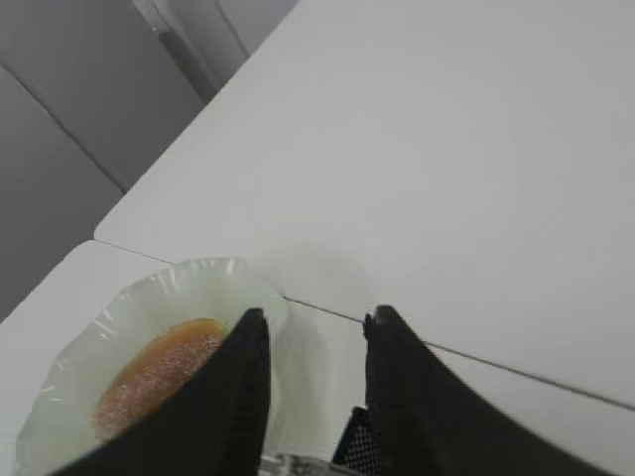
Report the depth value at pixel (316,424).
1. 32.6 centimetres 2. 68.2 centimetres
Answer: 1
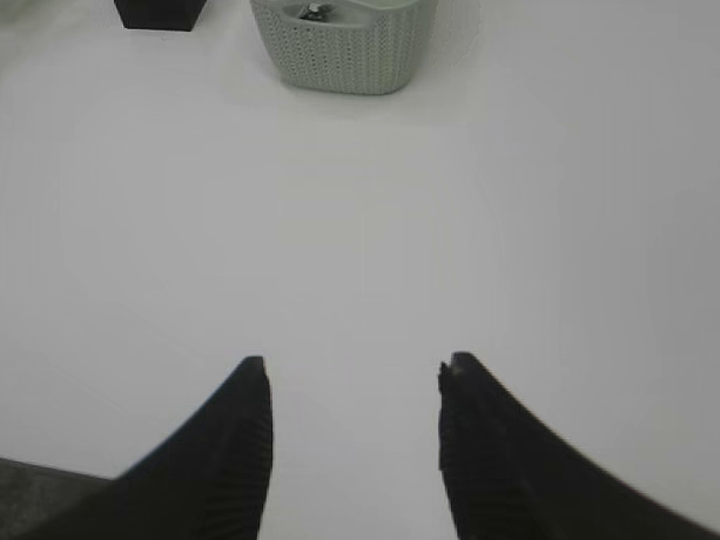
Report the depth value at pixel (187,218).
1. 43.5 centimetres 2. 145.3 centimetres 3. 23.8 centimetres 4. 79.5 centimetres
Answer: 1
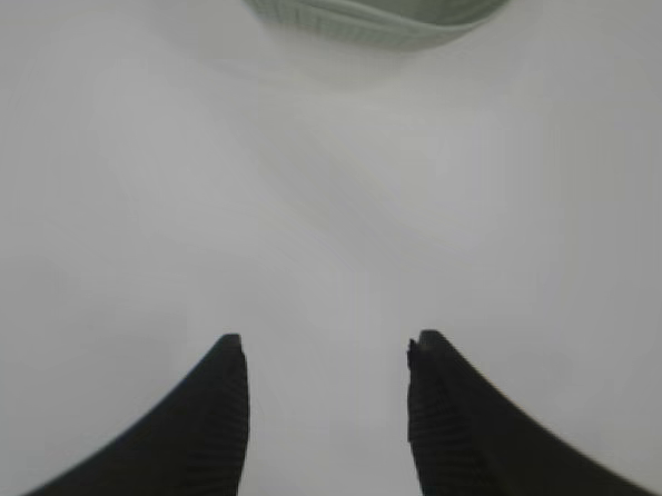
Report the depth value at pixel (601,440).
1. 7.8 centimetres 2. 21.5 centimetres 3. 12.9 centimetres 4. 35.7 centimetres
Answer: 4
